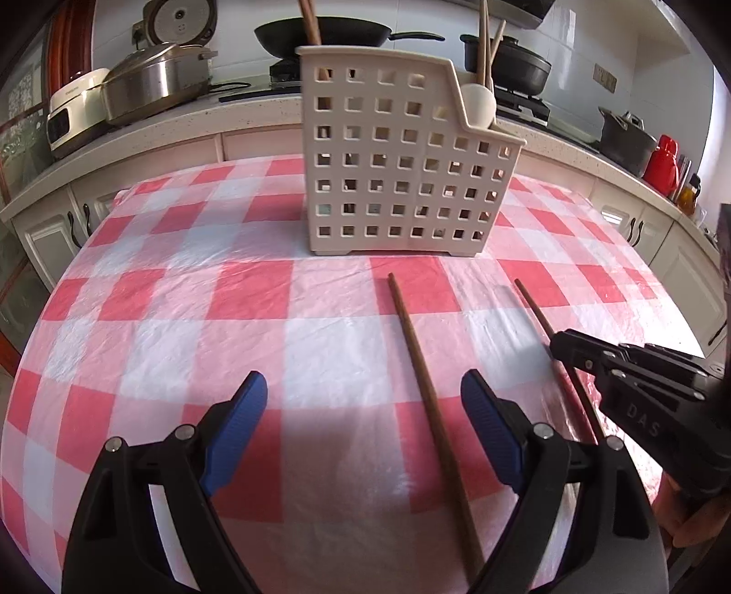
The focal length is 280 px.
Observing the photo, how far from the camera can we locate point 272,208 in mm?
260

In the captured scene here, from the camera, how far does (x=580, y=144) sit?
41.8cm

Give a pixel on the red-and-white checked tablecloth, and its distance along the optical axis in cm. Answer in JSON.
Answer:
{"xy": [182, 320], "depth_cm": 16.0}

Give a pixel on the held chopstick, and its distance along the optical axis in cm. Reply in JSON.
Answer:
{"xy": [537, 315], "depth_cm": 18.3}

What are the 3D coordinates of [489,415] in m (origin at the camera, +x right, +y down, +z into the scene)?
(0.044, 0.041, 0.087)

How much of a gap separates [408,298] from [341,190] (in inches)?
3.30

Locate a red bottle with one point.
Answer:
(662,160)

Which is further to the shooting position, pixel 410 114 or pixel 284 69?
pixel 284 69

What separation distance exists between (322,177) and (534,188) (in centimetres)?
40.0

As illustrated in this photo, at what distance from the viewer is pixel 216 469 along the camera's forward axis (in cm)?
6.3

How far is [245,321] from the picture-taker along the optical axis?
16.5 cm

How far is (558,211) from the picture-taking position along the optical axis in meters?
0.33

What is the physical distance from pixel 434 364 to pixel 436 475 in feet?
0.21

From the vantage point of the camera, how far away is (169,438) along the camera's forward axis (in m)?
0.06

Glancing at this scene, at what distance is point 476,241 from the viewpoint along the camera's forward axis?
8.34 inches

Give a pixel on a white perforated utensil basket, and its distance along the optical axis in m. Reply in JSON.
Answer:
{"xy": [402, 160], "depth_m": 0.160}

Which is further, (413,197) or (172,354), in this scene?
(413,197)

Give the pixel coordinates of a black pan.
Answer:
(338,32)

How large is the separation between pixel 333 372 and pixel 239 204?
0.716 ft

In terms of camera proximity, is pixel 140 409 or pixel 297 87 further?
pixel 297 87

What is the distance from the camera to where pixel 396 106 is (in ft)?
0.43

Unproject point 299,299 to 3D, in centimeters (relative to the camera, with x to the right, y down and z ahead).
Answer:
(-4.2, -0.1, 18.1)

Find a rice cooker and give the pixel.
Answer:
(182, 23)
